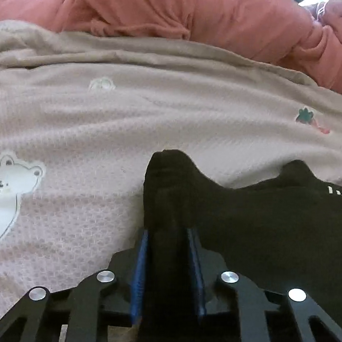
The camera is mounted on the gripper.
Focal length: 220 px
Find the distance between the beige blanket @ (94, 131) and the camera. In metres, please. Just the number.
0.180
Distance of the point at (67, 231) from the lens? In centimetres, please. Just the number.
12.2
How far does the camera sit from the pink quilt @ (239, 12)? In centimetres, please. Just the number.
31.0
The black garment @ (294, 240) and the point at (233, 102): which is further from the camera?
point at (233, 102)
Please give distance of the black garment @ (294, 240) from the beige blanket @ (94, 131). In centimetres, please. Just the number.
17.3
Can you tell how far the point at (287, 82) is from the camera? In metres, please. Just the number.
0.349
